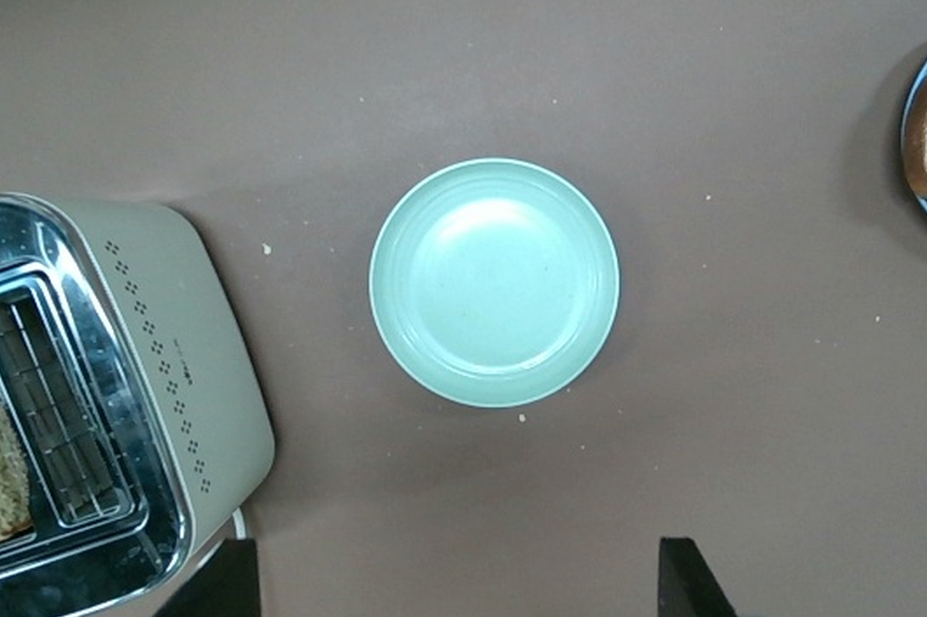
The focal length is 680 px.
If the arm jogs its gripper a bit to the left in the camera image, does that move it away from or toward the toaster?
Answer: toward
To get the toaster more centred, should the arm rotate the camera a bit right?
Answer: no
